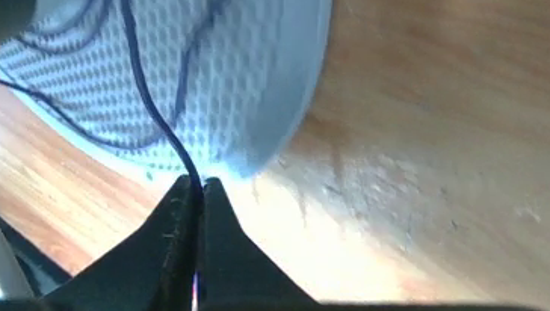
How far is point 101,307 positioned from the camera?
0.076 meters

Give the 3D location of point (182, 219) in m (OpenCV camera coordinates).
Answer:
(-0.016, 0.011, 0.113)

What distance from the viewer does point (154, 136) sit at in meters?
0.171

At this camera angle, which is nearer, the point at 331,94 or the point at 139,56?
the point at 331,94

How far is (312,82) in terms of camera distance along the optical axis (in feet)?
0.395

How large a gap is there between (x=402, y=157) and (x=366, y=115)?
0.033 ft

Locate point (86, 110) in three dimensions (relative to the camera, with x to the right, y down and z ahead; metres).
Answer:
(-0.055, -0.013, 0.186)

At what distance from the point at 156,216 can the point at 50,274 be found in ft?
0.927

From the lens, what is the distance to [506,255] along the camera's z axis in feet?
0.389

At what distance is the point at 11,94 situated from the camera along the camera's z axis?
246mm

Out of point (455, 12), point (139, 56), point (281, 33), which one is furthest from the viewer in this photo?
point (139, 56)

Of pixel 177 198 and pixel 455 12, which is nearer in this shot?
pixel 455 12

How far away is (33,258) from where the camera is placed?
1.232 feet

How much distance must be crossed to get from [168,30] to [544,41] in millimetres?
77

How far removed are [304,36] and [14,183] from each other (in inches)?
10.05

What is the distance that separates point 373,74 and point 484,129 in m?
0.020

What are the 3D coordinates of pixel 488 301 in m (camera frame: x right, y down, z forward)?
(0.041, 0.028, 0.130)

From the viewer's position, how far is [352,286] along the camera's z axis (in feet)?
0.528

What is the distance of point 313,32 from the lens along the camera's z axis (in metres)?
0.111

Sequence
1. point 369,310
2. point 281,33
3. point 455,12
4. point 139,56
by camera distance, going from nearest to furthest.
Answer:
1. point 369,310
2. point 455,12
3. point 281,33
4. point 139,56

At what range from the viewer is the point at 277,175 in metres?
0.153

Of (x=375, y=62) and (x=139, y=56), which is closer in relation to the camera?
(x=375, y=62)

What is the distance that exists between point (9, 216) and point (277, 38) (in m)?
0.311
